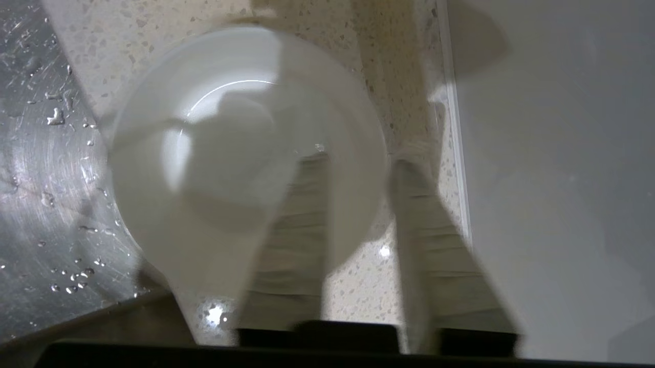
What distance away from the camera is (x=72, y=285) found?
0.368m

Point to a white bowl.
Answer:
[231, 153]

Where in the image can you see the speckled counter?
(357, 286)

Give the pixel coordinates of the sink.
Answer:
(40, 178)
